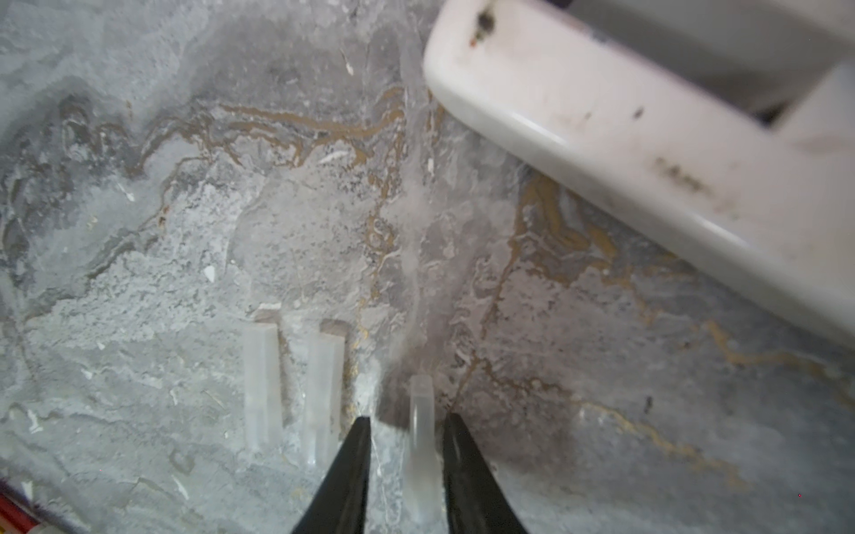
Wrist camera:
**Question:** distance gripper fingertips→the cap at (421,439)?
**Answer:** 0.011 m.

